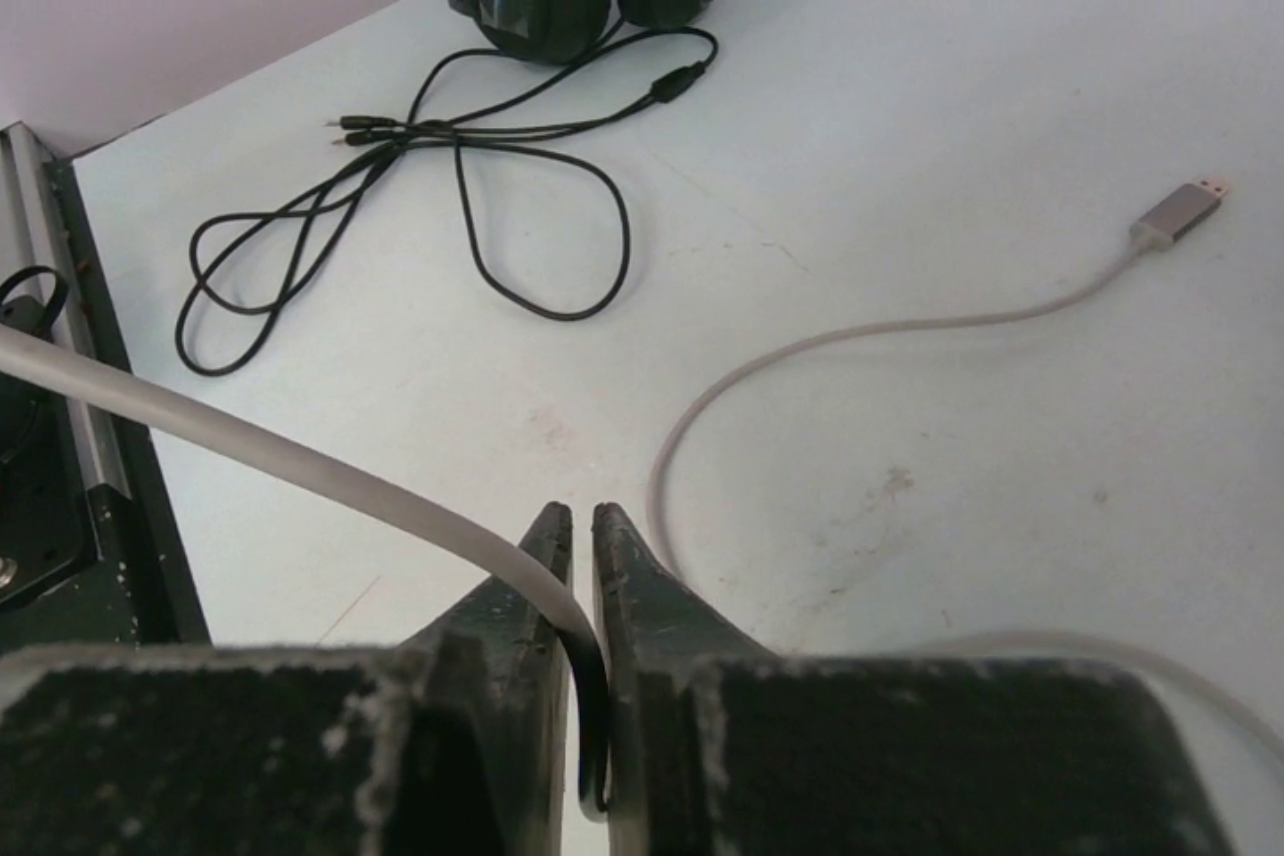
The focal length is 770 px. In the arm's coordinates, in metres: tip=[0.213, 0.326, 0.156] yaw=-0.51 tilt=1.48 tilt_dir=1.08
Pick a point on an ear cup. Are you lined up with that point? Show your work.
Ear cup: pixel (548, 36)
Where the gripper would land if lowered straight down: (663, 711)
Offset right in the image ~ -0.038 m
Offset up in the image ~ 0.358 m
Image right, in the arm's axes = (cos(yaw), sin(yaw)) = (cos(-0.51), sin(-0.51)) = (0.873, -0.488)
Image up, in the arm's axes = (-sin(yaw), cos(yaw)) = (0.488, 0.873)
Move = offset right * image right + offset up * image up = -0.038 * (0.873, -0.488) + 0.358 * (0.488, 0.873) = (0.142, 0.331) m
New position = tip + move = (0.213, 0.326) + (0.142, 0.331) = (0.355, 0.657) m
Distance to move = sqrt(0.142**2 + 0.331**2) = 0.360 m
Lined up (within 0.02 m)? 0.360 >= 0.02, so no
